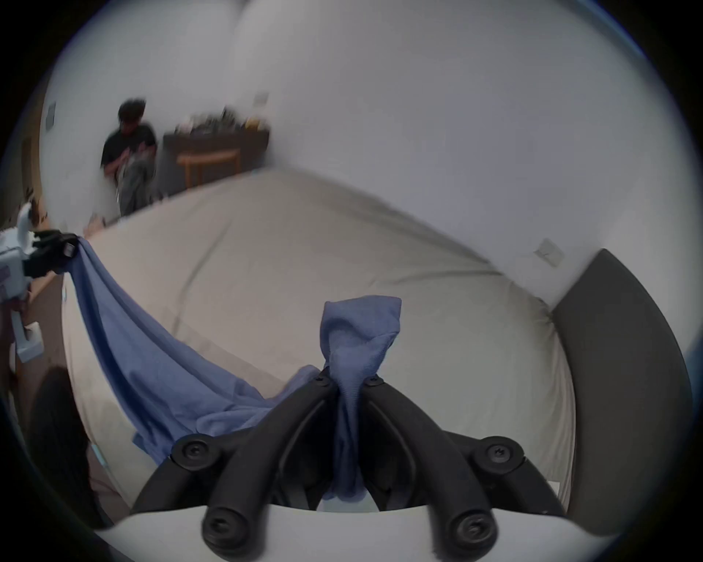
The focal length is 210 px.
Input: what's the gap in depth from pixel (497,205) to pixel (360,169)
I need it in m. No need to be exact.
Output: 0.28
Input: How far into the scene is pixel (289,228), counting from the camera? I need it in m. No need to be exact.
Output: 0.73
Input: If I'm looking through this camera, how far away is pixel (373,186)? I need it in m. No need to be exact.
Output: 1.13
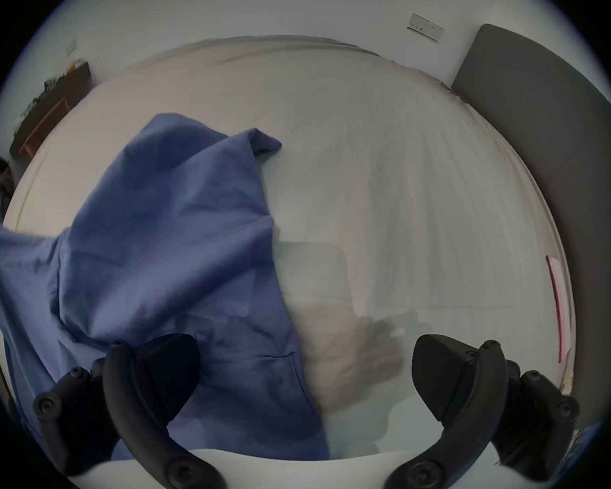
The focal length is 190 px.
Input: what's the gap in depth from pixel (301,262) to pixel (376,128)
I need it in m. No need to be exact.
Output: 0.07
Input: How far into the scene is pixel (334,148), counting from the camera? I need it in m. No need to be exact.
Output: 0.14
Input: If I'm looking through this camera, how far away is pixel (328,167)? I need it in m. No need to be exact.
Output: 0.13
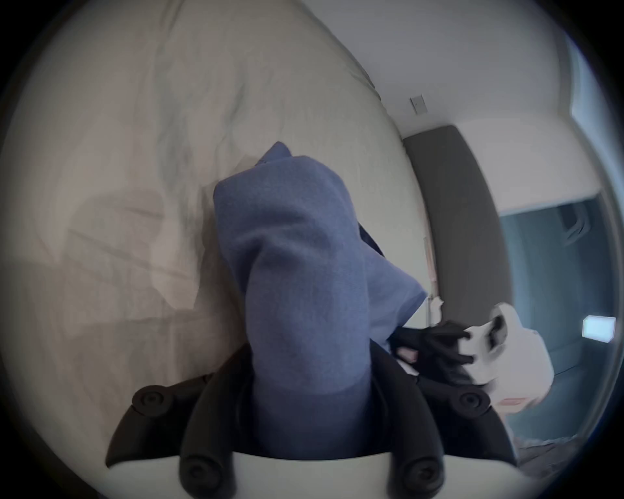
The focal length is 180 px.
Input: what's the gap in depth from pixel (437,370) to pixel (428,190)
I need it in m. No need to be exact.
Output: 0.91
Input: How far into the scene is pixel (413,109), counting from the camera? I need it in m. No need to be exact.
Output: 0.98
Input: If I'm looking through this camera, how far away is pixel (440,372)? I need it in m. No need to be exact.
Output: 0.12
